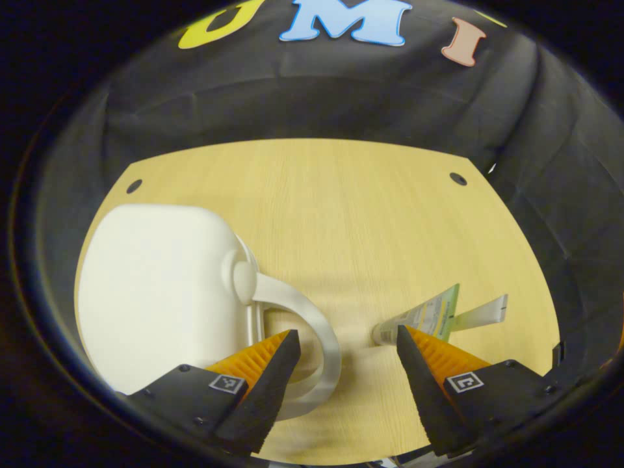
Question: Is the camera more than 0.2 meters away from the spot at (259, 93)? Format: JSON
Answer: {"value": true}

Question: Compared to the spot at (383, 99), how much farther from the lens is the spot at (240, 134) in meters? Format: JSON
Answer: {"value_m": 0.142}

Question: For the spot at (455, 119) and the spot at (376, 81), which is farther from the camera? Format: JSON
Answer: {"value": "spot at (455, 119)"}

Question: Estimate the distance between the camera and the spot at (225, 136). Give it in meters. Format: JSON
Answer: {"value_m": 0.662}

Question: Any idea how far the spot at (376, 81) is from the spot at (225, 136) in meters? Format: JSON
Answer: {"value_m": 0.568}

